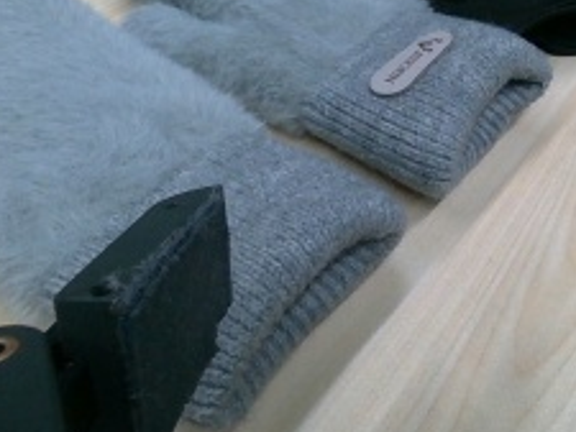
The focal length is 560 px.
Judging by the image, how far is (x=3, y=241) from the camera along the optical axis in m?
0.17

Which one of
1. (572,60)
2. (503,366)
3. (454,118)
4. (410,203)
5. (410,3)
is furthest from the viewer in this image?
(572,60)

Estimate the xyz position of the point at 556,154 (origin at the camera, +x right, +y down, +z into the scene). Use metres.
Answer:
(0.103, -0.023, 0.200)

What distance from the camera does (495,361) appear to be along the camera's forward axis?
0.500 feet

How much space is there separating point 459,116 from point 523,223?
4.4 cm

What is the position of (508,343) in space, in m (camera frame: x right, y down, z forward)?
(0.064, 0.037, 0.155)

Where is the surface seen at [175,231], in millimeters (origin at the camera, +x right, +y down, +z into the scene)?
(-16, 2, 84)

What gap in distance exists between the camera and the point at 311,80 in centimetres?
19.7

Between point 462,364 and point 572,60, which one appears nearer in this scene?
point 462,364

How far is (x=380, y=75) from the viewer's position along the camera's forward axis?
18.6cm

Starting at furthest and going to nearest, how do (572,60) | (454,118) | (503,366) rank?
(572,60) → (454,118) → (503,366)

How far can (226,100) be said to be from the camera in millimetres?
200

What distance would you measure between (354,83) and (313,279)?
7.2cm

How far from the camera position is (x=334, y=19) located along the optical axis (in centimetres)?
21.2

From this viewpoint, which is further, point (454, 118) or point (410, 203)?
point (410, 203)

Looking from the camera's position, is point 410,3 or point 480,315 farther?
point 410,3

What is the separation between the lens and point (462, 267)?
173 millimetres

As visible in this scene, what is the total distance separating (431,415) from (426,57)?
0.383ft

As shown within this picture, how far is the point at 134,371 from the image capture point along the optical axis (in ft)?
0.23

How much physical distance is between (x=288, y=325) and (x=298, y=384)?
17mm

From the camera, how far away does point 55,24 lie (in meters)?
0.23

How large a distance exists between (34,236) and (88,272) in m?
0.10

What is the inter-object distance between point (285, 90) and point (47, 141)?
77 mm
